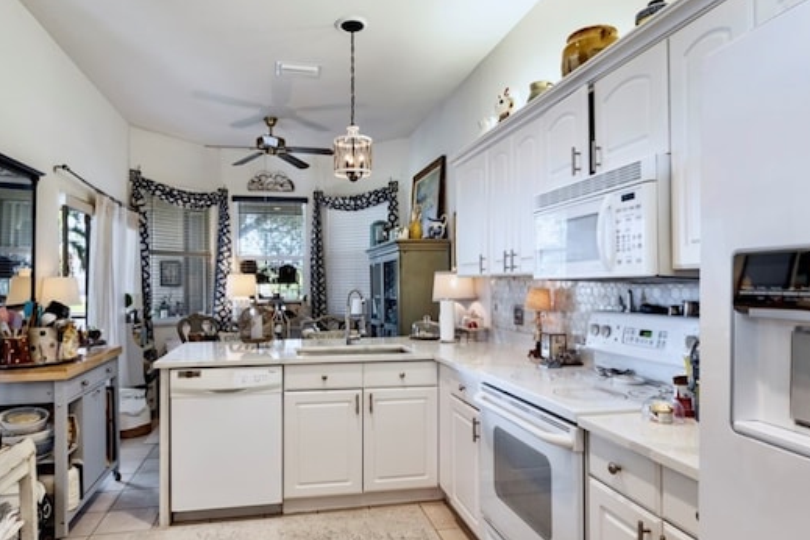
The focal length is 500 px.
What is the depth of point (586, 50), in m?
2.123
